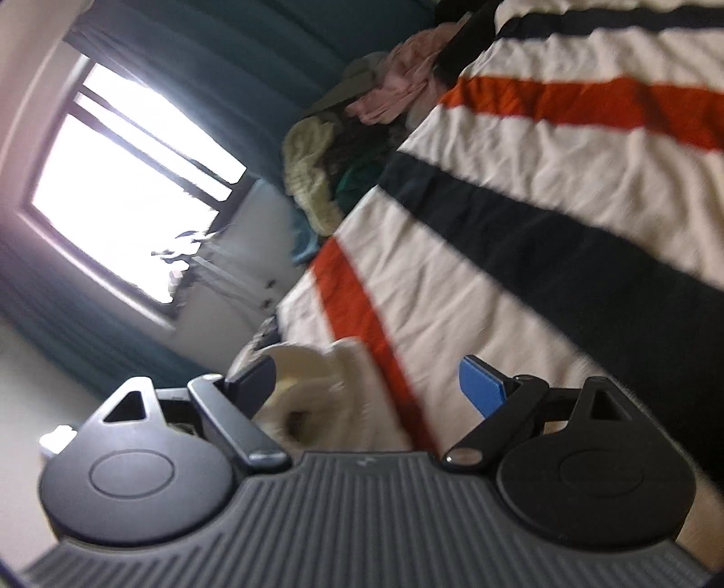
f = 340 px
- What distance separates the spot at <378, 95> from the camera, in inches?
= 45.7
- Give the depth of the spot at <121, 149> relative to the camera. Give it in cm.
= 146.8
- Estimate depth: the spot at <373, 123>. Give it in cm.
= 117.6
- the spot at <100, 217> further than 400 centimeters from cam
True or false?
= false
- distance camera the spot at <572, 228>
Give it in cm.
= 23.7
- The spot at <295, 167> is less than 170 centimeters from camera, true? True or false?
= true
